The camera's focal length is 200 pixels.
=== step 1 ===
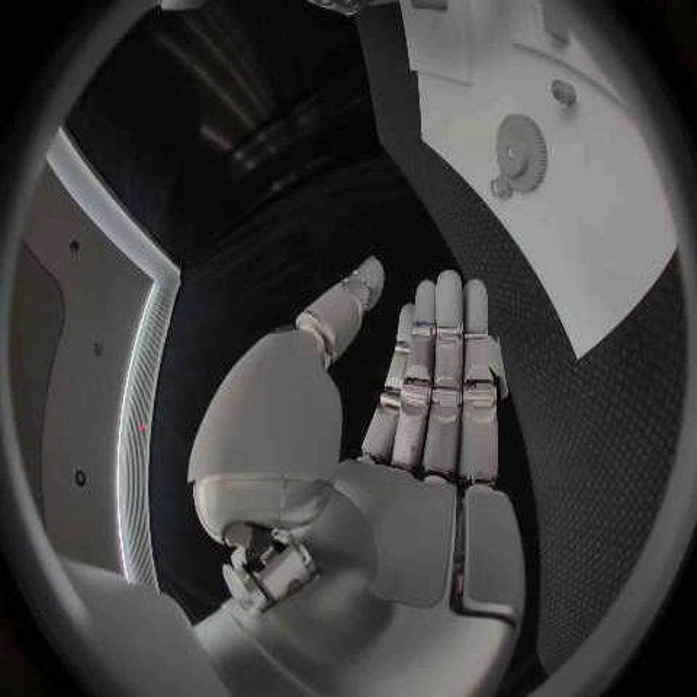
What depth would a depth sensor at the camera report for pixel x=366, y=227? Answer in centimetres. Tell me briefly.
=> About 88.2 cm from the camera.
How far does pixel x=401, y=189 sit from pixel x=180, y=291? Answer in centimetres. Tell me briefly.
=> roughly 185.6 cm
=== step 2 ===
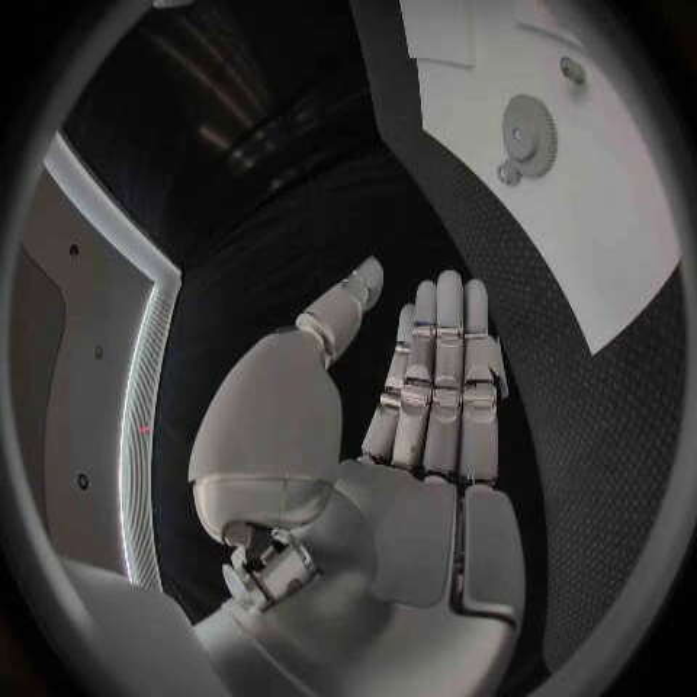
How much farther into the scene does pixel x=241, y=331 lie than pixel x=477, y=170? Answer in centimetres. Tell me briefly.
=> I'd say 74.7 cm.
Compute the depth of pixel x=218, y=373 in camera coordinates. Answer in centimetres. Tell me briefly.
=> It's about 90.9 cm away.
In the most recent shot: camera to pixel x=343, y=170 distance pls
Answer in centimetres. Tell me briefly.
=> It's roughly 103.8 cm from the lens.
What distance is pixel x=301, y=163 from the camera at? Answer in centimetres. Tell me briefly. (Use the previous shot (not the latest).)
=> That's 103.7 cm.
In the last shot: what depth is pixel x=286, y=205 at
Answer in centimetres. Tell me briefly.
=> It's about 111.1 cm away.
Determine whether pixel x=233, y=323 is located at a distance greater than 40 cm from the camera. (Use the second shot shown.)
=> Yes.
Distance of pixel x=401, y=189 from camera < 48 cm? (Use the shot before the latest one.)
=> No.
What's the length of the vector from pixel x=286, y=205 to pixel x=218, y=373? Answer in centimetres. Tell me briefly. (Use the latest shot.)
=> About 92.1 cm.
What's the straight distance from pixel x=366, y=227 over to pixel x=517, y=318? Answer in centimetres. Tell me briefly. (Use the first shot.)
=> My estimate is 83.2 cm.
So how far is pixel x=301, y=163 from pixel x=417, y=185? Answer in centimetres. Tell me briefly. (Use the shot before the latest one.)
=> 107.5 cm or so.
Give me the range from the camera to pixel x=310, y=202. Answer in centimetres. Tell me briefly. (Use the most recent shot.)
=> Approximately 104.3 cm.
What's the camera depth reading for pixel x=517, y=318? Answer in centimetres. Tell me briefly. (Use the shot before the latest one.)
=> Estimated at 18.8 cm.
